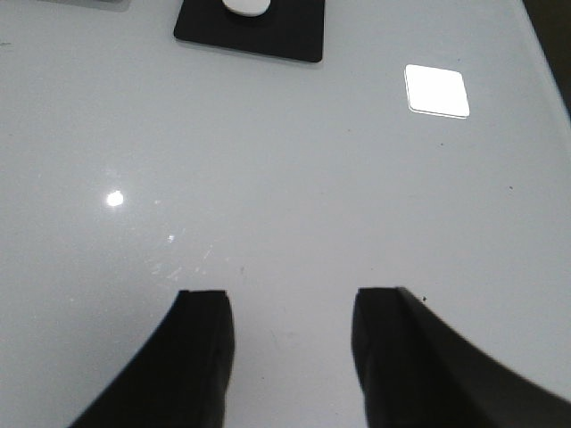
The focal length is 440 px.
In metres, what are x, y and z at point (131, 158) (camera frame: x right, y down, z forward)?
(-0.134, -0.040, 0.390)

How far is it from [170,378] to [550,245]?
0.42m

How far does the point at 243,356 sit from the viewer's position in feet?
1.04

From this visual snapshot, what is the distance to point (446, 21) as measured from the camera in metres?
0.57

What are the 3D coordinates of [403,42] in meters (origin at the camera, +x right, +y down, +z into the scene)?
(0.146, -0.195, 0.533)

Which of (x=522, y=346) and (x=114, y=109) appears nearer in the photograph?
(x=522, y=346)

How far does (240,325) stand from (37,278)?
152 mm

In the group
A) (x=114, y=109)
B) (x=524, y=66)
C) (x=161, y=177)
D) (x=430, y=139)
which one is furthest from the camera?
(x=524, y=66)

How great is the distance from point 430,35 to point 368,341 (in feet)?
1.76

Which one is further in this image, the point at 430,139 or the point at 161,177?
the point at 430,139

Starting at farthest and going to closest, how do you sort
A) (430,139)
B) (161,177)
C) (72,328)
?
(430,139), (161,177), (72,328)

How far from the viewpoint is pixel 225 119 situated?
16.87 inches

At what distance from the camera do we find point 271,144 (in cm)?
42.1

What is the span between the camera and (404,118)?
0.47m

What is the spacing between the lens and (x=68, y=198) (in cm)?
36.0

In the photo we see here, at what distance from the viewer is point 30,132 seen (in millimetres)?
388

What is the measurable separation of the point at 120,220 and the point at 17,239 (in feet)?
0.24

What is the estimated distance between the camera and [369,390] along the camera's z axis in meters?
0.09

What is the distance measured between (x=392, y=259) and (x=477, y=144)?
0.18m

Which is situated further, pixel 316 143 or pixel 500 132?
pixel 500 132

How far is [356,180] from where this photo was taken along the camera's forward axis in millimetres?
414

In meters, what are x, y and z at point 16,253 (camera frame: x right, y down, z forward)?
(-0.199, 0.037, 0.331)

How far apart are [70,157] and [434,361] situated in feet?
1.22
